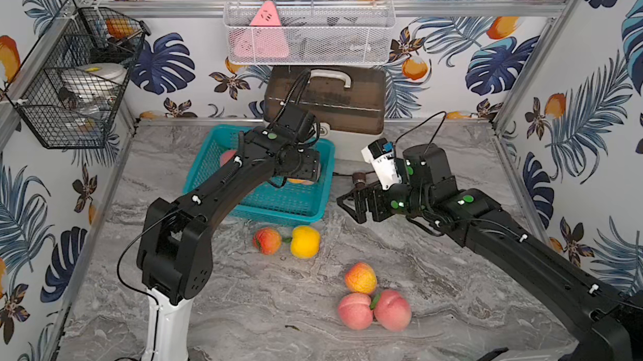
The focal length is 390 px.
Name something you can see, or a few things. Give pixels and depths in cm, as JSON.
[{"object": "orange yellow peach", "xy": [361, 277], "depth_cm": 85.5}, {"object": "pink peach", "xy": [392, 311], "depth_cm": 80.0}, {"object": "pink triangle item", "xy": [264, 38], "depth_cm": 90.5}, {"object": "white bowl in basket", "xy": [97, 84], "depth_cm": 81.6}, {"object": "small red orange peach", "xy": [267, 240], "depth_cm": 91.1}, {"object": "yellow peach", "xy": [305, 242], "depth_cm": 91.4}]
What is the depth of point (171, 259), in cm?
53.6
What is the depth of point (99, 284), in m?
0.91
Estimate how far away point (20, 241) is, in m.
0.78
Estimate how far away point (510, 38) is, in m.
1.05
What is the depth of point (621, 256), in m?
0.80
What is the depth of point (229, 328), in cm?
84.5
